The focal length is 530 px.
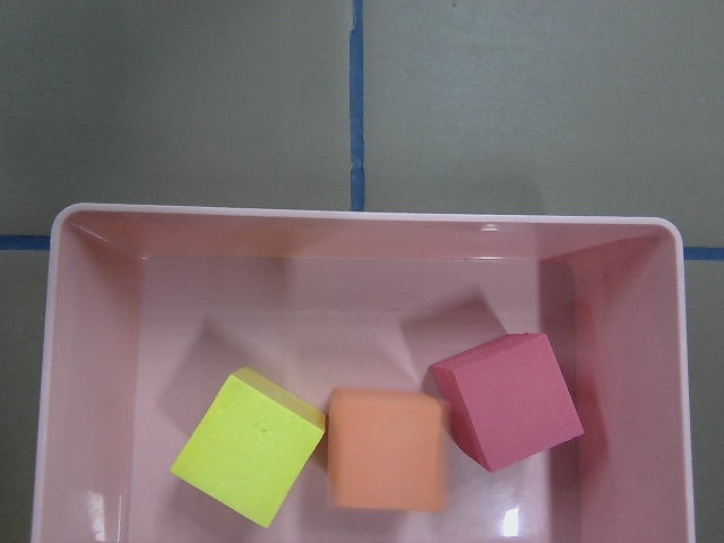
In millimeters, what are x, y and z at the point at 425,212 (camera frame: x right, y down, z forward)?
(46, -45, 379)

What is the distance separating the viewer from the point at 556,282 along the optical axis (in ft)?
1.242

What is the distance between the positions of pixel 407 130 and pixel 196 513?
0.299 metres

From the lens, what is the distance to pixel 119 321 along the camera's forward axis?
32.5 centimetres

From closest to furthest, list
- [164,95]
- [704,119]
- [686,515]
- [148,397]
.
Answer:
[686,515] → [148,397] → [164,95] → [704,119]

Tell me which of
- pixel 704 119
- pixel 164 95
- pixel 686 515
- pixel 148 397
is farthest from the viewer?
pixel 704 119

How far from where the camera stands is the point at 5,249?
0.352 meters

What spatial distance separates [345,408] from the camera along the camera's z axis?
0.997 feet

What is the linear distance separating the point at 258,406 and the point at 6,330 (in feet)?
0.617

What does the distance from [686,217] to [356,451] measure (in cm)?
30.1

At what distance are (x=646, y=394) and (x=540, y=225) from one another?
0.118 metres

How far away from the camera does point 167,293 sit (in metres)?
0.356

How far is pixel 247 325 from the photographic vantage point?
1.175 ft

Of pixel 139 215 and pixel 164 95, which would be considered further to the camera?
pixel 164 95

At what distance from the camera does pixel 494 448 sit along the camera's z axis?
12.00 inches

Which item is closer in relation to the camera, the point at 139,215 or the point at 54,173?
the point at 139,215

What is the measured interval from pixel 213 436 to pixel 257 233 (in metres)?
0.116

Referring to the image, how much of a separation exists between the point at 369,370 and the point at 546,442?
0.397 ft

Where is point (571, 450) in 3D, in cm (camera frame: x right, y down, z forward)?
(14.6, 12.3, 36.8)

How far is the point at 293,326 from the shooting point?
1.183 ft

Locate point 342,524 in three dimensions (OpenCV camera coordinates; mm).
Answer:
(-14, 166, 350)

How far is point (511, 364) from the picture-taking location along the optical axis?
0.311 m

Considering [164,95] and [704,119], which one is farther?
[704,119]
